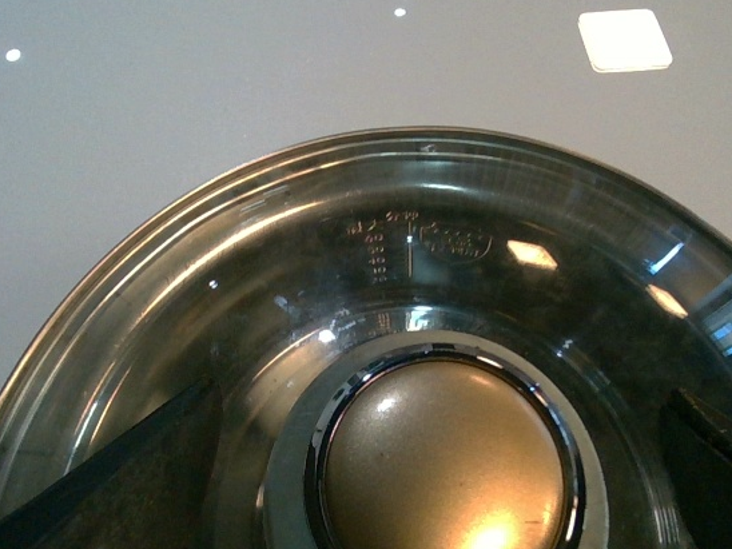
**Estimate the sideways and vertical offset of the beige knob at (445, 488) from the gripper's line of sight. Measure in inches.**
Right: 0.0 inches, down: 0.1 inches.

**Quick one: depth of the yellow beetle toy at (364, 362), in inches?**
Not visible.

